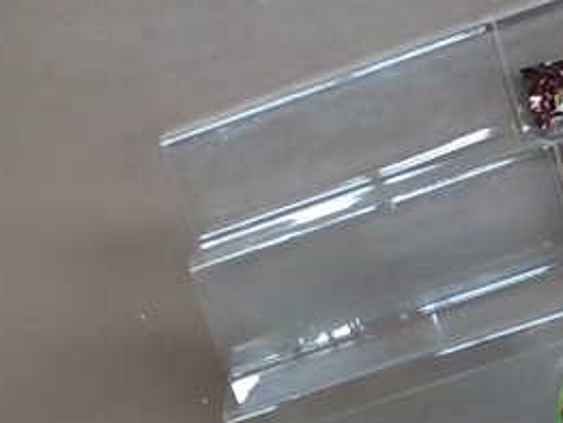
Based on this photo, what's the distance between the spot at x=467, y=125 and the spot at x=340, y=140? (Unit: metres) Answer: 0.086 metres
the spot at x=39, y=129 further than 0.3 metres from cam Answer: Yes
camera to the spot at x=256, y=391 distance pls
(Unit: metres) Answer: 0.555 metres
the depth at the spot at x=467, y=125? (Unit: metres) Answer: 0.578 metres
Tell me the distance from the viewpoint to the spot at x=340, y=140. (Unit: metres) Answer: 0.580 metres
In this picture, how far from the camera is the spot at x=531, y=56? (Unit: metres) Answer: 0.570 metres
Say how far the spot at x=497, y=213 is from the spot at x=39, y=129. (Unit: metres) Answer: 0.322 metres
